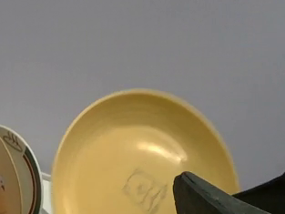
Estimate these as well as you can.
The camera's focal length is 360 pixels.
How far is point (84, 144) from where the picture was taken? 12.9 in
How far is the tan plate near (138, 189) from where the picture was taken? 13.2 in
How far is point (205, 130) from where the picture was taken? 13.7 in
